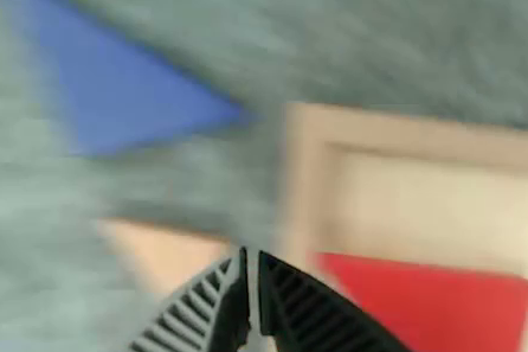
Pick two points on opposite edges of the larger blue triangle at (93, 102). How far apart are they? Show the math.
Physical size ≈ 2.9 cm
Edges: (72, 138), (133, 40)
Size in pixels = √((133 - 72)² + (138 - 40)²) = 115 px
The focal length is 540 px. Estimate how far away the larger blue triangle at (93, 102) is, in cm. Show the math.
Distance from the camera = focal length · physical size / size in pixels = 540 · 2.9 / 115 = 13.6 cm
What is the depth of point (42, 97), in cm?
14.0
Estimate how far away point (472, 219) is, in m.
0.14
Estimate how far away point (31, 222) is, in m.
0.15
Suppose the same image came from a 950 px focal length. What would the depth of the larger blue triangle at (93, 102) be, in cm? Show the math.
Distance from the camera = focal length · physical size / size in pixels = 950 · 2.9 / 115 = 24.0 cm
